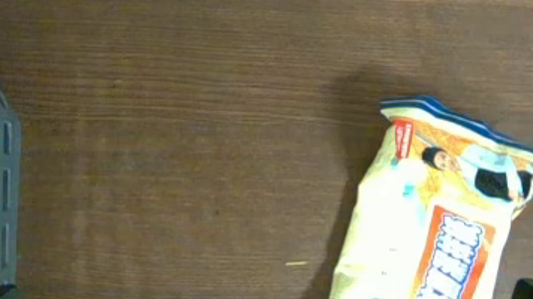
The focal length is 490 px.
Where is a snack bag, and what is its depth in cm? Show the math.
Position in the image: (454, 177)
Opposite edges: (347, 233), (494, 276)
Apparent size = sqrt((494 - 347)^2 + (276 - 233)^2) = 153 px
Real size ≈ 10.9 cm
Depth = focal length * real size / apparent size = 490 * 10.9 / 153 = 34.9 cm
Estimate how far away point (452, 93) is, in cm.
39.5
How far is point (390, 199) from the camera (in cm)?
35.0
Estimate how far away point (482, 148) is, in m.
0.340
